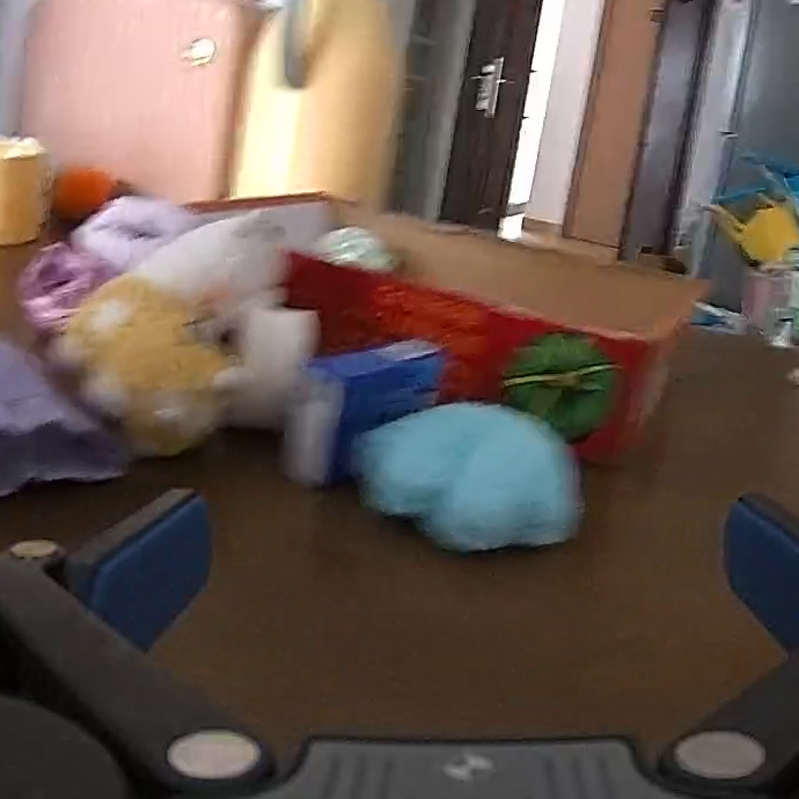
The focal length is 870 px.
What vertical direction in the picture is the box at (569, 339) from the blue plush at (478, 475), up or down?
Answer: Up
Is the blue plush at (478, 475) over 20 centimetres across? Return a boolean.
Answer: False
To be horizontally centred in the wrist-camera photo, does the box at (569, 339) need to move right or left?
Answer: Left
